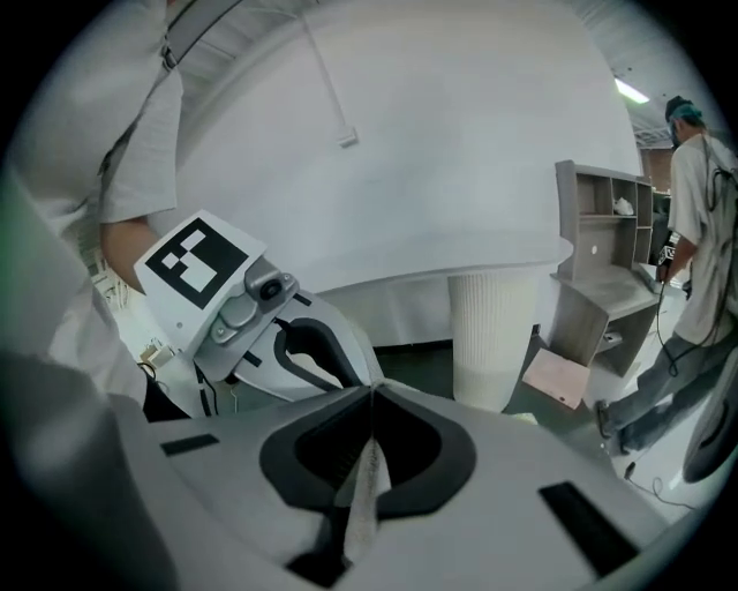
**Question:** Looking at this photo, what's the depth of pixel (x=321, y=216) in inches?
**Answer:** About 34 inches.

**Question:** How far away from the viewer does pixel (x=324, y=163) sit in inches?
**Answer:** About 29 inches.

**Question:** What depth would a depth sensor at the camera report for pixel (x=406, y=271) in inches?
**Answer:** About 15 inches.

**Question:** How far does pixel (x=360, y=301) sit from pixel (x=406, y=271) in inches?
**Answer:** About 28 inches.

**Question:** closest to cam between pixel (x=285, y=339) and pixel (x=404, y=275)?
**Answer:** Pixel (x=285, y=339).

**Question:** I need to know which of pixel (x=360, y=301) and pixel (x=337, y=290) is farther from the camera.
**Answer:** Pixel (x=360, y=301).

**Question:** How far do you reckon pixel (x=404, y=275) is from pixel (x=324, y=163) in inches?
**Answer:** About 31 inches.

